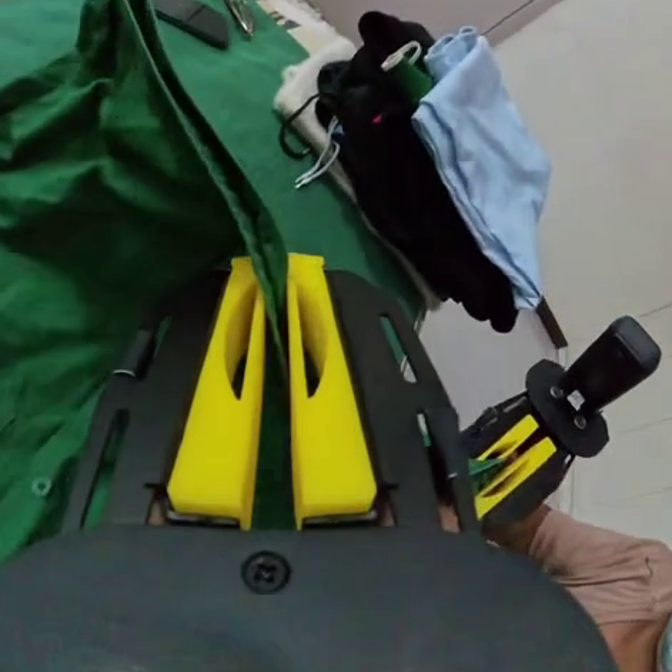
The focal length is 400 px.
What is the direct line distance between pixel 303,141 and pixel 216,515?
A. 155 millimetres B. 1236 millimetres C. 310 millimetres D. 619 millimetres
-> D
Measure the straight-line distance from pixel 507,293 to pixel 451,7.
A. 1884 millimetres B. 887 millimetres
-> A
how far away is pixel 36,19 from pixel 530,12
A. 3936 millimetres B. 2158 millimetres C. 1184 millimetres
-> B
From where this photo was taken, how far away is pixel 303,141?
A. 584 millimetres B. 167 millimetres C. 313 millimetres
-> A
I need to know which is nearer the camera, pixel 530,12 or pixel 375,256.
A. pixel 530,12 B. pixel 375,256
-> B
